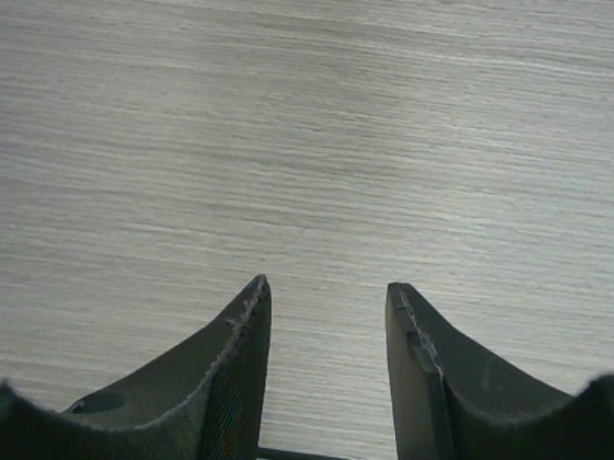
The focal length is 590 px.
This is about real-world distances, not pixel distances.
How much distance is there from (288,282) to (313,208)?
1.63 inches

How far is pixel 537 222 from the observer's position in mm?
290

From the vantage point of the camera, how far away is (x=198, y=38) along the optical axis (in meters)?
0.29

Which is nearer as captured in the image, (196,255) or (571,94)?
(571,94)

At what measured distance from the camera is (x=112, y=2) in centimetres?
28.7

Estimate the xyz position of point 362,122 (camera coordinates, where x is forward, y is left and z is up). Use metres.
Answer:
(0.288, -0.027, 0.052)

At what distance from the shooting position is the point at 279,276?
31.1 cm

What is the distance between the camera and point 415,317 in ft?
0.38

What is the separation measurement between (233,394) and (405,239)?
0.22m

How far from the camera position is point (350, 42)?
28.0 centimetres

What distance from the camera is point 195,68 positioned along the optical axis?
290 mm

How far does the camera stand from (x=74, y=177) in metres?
0.31

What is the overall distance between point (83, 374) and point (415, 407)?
0.29m

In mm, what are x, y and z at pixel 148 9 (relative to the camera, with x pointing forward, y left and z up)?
(286, 76, 105)

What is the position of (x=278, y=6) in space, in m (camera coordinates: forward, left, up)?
(0.279, 0.013, 0.106)

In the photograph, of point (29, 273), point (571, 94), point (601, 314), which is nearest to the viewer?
point (571, 94)

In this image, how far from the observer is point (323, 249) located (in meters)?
0.30

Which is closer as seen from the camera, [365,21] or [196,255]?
[365,21]

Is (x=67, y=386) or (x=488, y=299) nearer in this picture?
(x=488, y=299)

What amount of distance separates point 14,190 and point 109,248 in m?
0.06

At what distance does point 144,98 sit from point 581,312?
0.811 feet

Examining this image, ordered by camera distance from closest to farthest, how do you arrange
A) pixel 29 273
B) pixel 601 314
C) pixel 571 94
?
pixel 571 94, pixel 601 314, pixel 29 273
